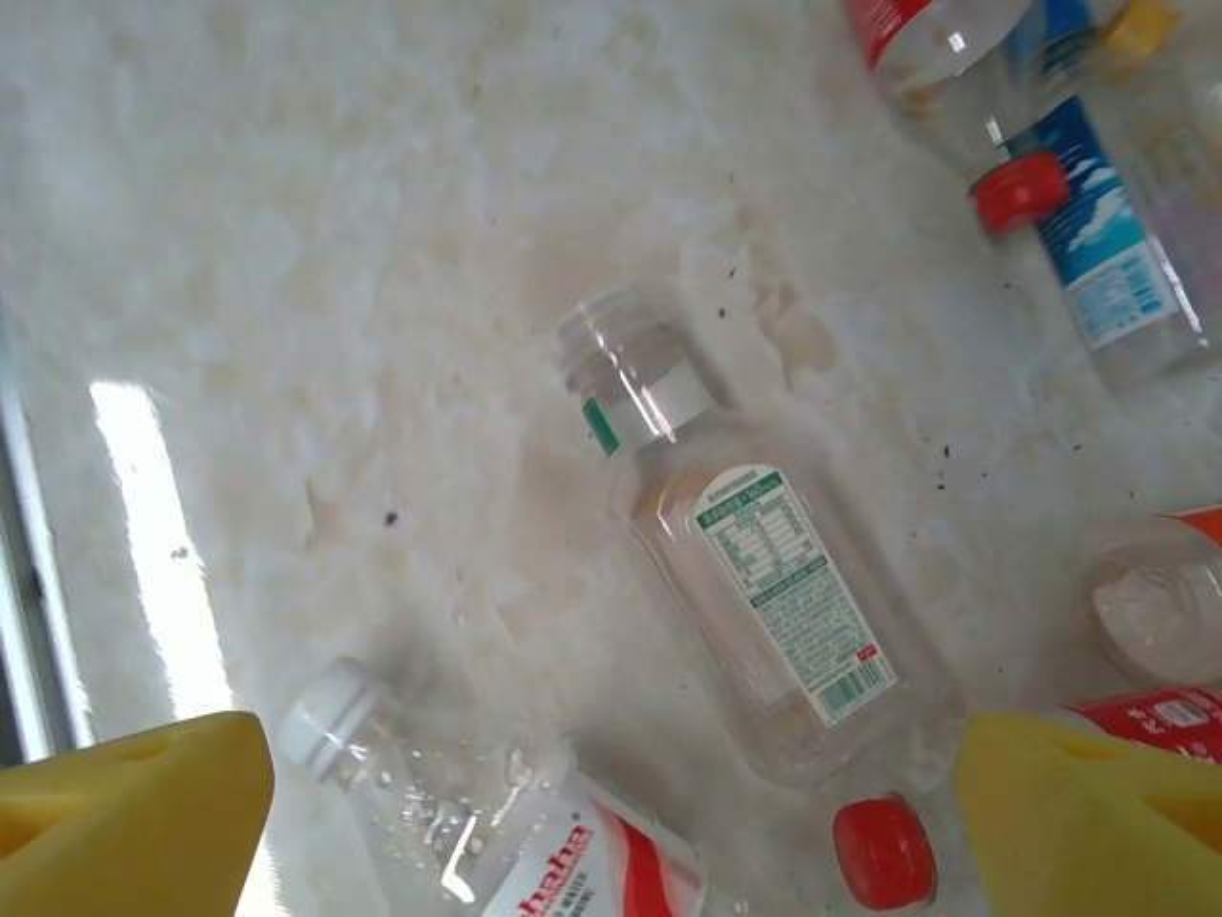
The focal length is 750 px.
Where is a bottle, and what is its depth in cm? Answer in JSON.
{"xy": [821, 667], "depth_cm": 21.3}
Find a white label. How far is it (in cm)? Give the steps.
Pixel: (753, 520)
Edge pixels: (723, 473), (866, 701)
Size in the image = sqrt((866 - 723)**2 + (701 - 473)**2) = 269 px
True size ~ 7.7 cm
Depth = focal length * true size / size in the image = 750 * 7.7 / 269 = 21.5 cm
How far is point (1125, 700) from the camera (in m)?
0.246
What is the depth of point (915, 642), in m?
0.279
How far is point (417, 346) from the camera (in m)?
0.277
